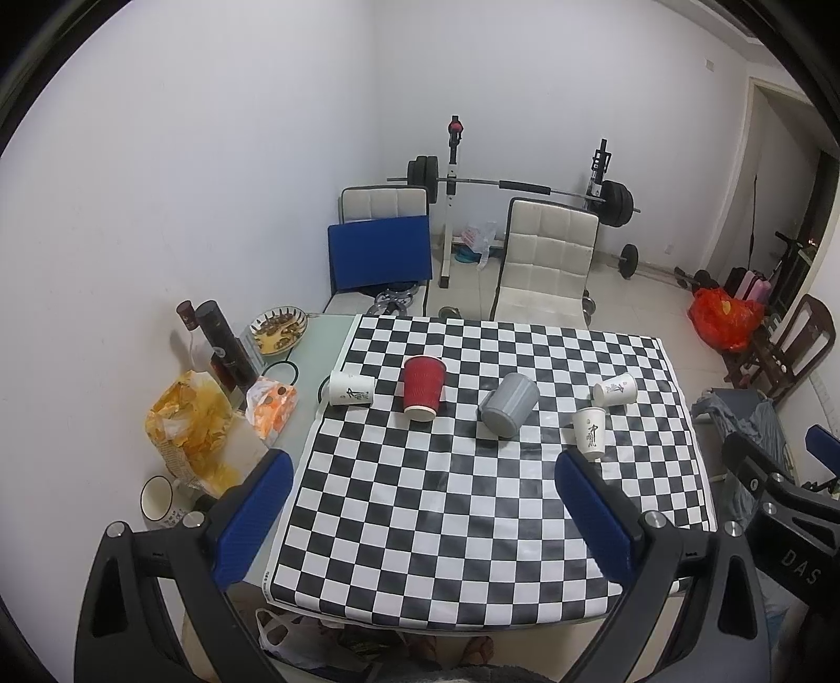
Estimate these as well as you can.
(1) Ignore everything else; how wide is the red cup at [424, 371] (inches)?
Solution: Approx. 3 in
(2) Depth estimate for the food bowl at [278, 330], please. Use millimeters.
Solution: Approx. 813 mm
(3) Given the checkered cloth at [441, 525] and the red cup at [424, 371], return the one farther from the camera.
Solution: The red cup
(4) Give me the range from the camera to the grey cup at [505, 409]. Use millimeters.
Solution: Approx. 567 mm
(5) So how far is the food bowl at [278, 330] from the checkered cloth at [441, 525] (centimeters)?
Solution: Approx. 64 cm
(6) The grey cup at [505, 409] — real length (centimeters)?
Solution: Approx. 12 cm
